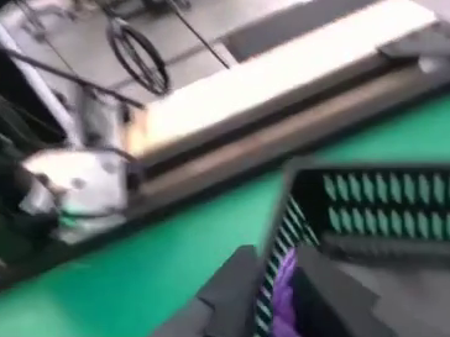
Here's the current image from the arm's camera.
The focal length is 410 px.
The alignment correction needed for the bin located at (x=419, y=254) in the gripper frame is 92 millimeters right and 57 millimeters down.
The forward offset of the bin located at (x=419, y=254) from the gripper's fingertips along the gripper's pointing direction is 106 millimeters.
